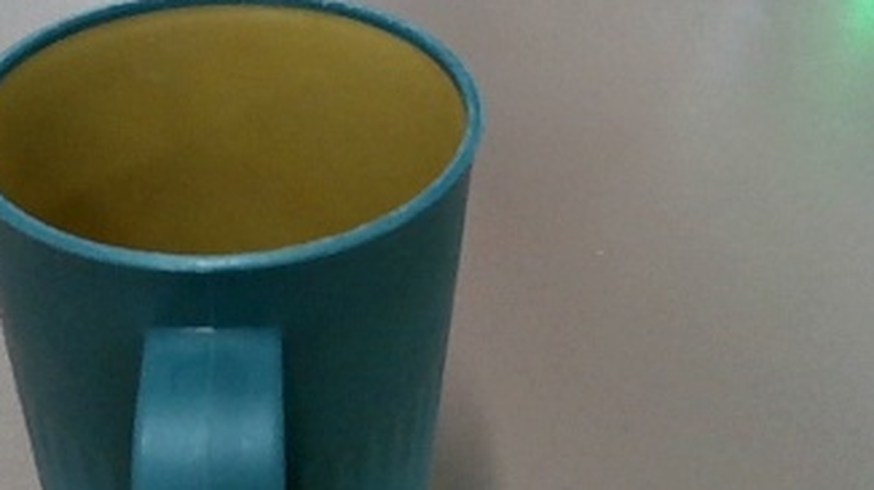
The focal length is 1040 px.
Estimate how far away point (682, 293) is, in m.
0.304
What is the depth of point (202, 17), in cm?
18.4
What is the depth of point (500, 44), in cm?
44.7
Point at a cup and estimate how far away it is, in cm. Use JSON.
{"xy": [218, 178], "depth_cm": 19.9}
